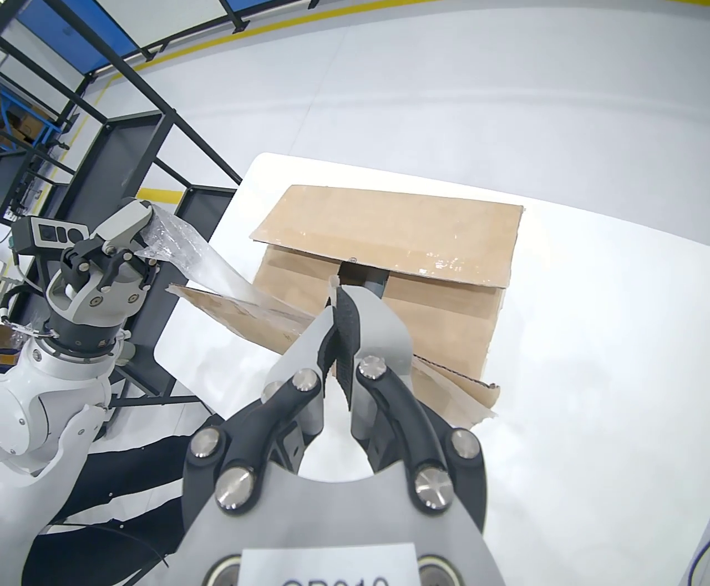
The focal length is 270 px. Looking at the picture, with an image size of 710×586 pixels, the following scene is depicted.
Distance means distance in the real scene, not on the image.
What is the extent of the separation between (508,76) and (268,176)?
137.7 centimetres

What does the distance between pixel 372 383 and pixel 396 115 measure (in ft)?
5.347

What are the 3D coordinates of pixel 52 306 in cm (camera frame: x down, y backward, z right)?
(0.6, -21.9, -25.3)

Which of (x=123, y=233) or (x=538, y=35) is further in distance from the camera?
(x=538, y=35)

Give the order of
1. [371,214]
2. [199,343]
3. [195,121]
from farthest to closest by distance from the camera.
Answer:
[195,121], [199,343], [371,214]

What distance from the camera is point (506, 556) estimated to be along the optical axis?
32.7 cm

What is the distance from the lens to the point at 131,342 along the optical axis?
0.943 metres

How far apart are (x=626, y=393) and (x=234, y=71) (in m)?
2.813

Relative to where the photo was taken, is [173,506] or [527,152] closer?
[173,506]

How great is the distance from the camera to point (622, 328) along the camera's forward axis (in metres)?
0.345

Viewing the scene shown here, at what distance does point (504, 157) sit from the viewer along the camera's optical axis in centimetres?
109.9

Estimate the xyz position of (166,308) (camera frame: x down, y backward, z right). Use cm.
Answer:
(4.1, -93.6, -63.0)

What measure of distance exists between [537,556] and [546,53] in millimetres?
1916

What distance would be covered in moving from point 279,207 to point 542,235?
415 millimetres

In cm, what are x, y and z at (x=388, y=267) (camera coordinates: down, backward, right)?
(-3.1, -29.4, 4.7)

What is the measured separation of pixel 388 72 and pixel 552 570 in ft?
6.590

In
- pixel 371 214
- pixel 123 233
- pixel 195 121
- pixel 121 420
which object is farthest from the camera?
pixel 195 121

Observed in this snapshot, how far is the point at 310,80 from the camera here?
1657 mm

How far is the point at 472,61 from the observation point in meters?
1.286

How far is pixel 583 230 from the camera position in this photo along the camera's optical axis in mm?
393

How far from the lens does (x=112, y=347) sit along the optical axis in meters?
0.280

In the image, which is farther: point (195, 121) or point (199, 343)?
point (195, 121)

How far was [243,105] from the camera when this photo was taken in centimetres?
180.9
